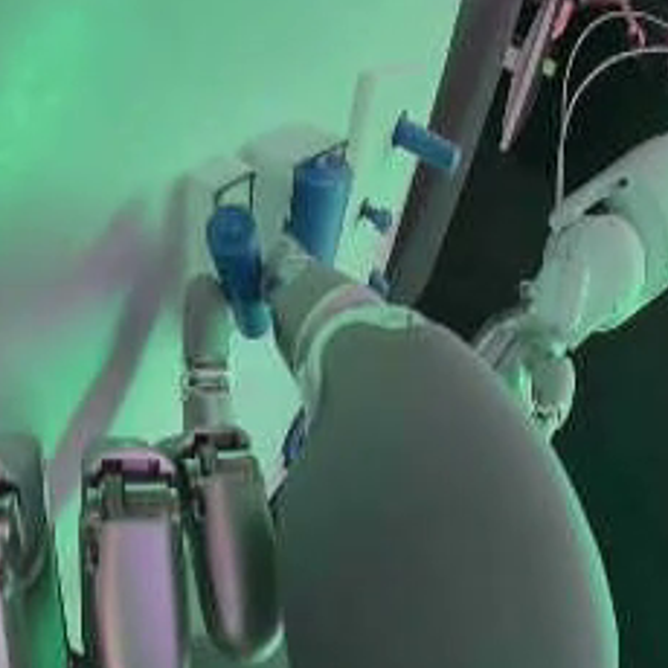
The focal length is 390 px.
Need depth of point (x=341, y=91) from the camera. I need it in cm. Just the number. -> 17.6
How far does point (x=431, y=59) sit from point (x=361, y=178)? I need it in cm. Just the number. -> 11.3
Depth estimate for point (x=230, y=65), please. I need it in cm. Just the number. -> 11.2
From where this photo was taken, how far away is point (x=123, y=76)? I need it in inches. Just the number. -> 3.2
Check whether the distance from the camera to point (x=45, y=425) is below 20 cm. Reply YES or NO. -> YES
